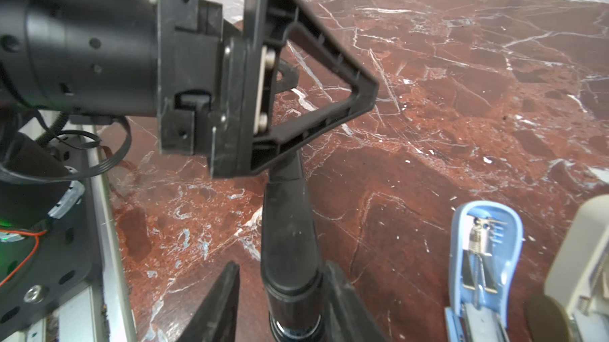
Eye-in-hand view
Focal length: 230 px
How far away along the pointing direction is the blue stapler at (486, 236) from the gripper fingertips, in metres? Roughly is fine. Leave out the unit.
0.03
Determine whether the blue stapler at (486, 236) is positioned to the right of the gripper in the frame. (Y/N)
Y.
